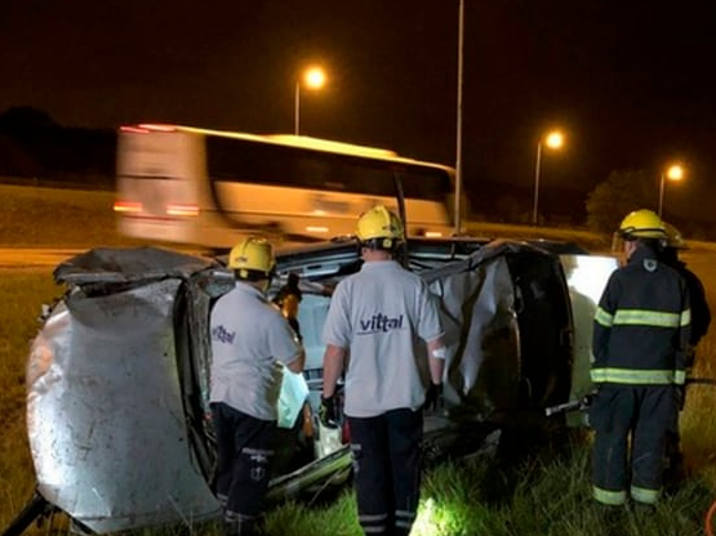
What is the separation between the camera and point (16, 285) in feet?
47.3

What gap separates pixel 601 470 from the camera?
15.3 feet

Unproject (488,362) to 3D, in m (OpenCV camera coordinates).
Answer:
(0.75, 0.54, 5.16)

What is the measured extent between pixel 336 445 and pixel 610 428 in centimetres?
160

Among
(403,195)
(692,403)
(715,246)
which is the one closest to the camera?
(692,403)

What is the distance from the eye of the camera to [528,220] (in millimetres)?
69359

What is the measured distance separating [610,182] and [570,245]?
52.8 meters

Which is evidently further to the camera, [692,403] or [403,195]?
[403,195]

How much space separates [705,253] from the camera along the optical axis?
38.4 m

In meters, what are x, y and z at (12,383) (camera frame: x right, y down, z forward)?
(-3.70, 1.24, 9.82)

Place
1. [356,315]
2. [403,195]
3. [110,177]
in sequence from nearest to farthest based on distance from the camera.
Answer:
[356,315] → [403,195] → [110,177]

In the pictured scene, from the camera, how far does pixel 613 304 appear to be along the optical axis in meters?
4.69

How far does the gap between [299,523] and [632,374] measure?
1931mm

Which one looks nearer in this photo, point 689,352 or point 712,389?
point 689,352

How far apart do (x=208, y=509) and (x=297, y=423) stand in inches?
29.9

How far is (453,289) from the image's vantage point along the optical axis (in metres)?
5.21

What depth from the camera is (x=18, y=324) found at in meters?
11.6

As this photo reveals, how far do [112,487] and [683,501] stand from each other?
3040 mm

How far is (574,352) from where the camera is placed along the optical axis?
5.45 meters

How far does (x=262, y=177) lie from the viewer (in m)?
19.4

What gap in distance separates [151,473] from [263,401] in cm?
70

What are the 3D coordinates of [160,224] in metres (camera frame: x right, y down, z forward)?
(-3.86, -0.84, 17.85)

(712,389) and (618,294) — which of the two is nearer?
(618,294)
